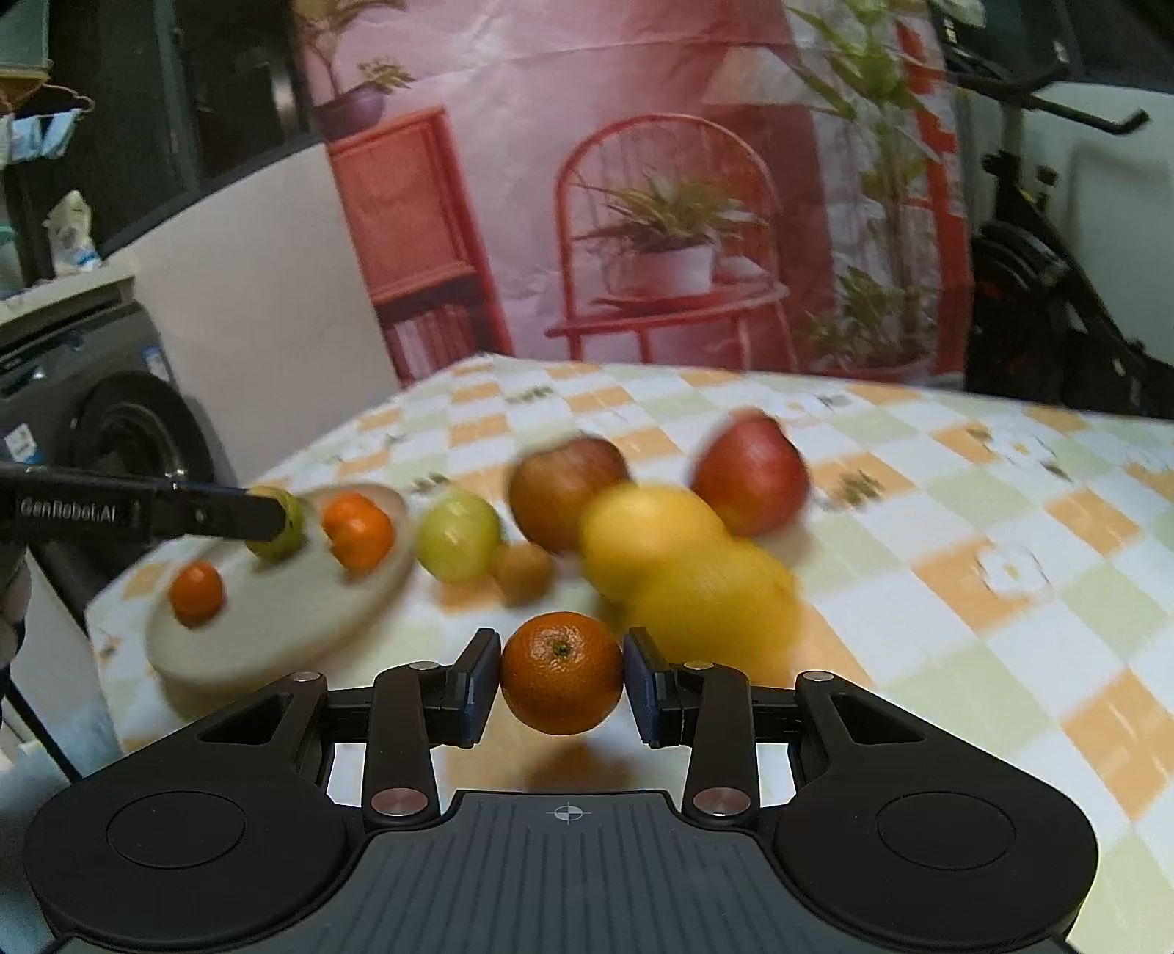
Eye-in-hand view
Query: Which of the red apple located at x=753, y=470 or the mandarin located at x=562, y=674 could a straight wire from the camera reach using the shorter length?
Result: The mandarin
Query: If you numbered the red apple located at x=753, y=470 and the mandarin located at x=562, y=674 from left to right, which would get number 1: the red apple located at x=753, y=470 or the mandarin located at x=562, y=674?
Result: The mandarin
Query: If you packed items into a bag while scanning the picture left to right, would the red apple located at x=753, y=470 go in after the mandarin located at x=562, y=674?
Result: Yes
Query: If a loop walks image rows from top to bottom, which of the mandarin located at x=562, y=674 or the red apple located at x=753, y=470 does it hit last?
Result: The mandarin
